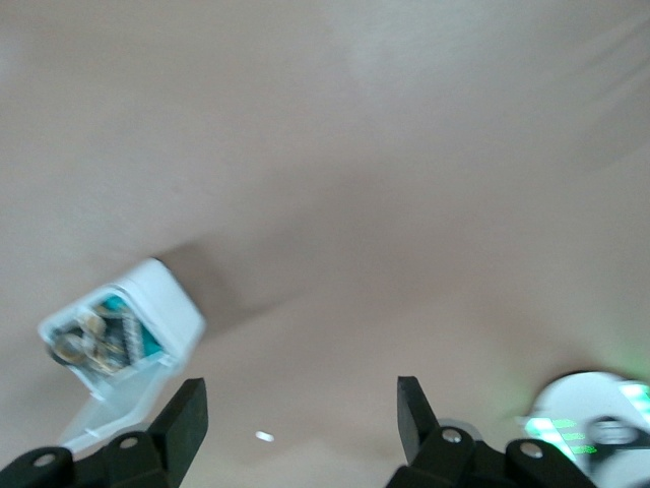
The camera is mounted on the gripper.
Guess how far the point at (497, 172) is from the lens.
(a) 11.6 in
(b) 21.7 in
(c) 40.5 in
(b) 21.7 in
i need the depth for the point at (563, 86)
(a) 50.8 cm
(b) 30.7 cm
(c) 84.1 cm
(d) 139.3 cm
(a) 50.8 cm
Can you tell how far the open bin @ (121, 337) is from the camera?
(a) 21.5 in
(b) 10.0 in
(a) 21.5 in
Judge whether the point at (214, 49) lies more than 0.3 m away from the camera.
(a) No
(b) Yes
(b) Yes
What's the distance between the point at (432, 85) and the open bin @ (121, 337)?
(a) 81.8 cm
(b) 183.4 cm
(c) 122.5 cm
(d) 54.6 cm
(d) 54.6 cm
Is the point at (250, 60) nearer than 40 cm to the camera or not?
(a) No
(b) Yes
(a) No
